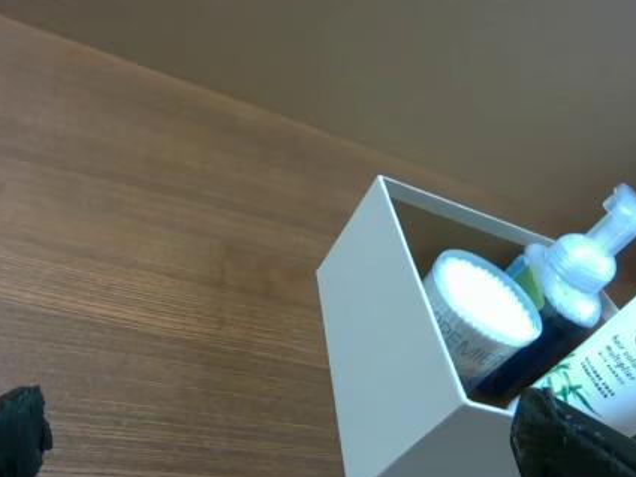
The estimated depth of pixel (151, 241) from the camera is 0.346 meters.
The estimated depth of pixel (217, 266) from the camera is 0.358 meters.
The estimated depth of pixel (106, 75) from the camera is 0.499 meters.
